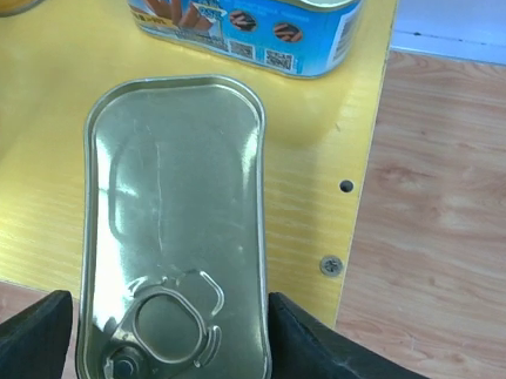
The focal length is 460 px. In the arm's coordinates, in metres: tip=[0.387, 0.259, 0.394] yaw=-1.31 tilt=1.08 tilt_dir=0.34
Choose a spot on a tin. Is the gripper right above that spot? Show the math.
Tin: at (173, 338)
Going straight down, the gripper lands at: (167, 304)
Gap right in the picture ≈ 0.004 m
Gap up in the picture ≈ -0.011 m
Picture right, in the arm's axes = (cos(yaw), sin(yaw)) = (cos(-1.31), sin(-1.31)) = (0.258, -0.966)
Picture up, in the arm's axes = (-sin(yaw), cos(yaw)) = (0.966, 0.258)
Move = gap right · picture right + gap up · picture up = 0.004 · (0.258, -0.966) + (-0.011) · (0.966, 0.258) = (-0.010, -0.007) m
Target = tip + move = (0.387, 0.259) + (-0.010, -0.007) = (0.377, 0.252) m
Distance to move = √((-0.010)² + (-0.007)²) = 0.012 m
Lined up (within 0.02 m)? 0.012 < 0.02, so yes
